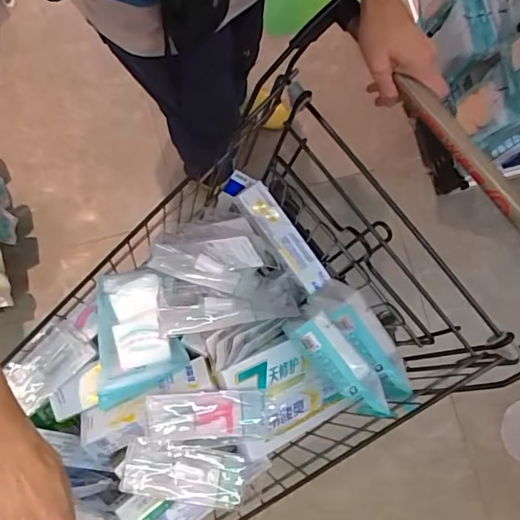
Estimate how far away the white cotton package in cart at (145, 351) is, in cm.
68.4
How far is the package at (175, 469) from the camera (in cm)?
62.3
